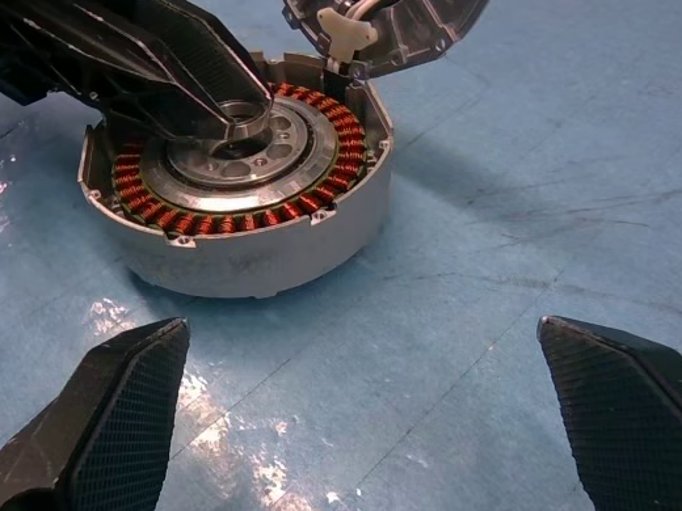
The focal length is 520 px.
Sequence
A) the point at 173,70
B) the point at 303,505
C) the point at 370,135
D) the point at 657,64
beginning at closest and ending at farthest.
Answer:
the point at 303,505
the point at 173,70
the point at 370,135
the point at 657,64

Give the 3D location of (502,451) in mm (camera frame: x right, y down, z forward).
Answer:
(39, 47, 125)

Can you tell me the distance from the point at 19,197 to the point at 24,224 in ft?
0.054

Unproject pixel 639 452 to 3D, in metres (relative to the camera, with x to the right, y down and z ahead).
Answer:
(0.042, 0.028, 0.074)

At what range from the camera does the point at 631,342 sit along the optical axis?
81mm

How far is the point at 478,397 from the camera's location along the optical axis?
134 millimetres

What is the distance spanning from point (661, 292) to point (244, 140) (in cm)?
13.0

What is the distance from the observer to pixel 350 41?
6.55 inches

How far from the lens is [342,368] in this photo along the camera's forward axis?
0.462 ft

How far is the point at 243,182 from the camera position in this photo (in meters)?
0.146

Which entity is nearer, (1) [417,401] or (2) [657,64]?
(1) [417,401]

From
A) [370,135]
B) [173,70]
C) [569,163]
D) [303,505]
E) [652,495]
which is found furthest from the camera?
[569,163]

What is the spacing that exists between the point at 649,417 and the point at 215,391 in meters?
0.101

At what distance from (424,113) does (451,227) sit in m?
0.063

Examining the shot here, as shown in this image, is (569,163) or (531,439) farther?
(569,163)

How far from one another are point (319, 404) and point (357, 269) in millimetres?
46

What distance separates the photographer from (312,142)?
0.522ft

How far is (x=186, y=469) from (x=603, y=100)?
8.14 inches

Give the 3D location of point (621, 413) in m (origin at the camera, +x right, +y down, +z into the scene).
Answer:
(0.041, 0.023, 0.078)

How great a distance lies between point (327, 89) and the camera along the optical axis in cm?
18.1

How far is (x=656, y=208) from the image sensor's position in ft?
0.581

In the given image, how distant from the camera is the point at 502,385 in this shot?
0.137 m

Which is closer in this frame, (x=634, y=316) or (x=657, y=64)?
(x=634, y=316)
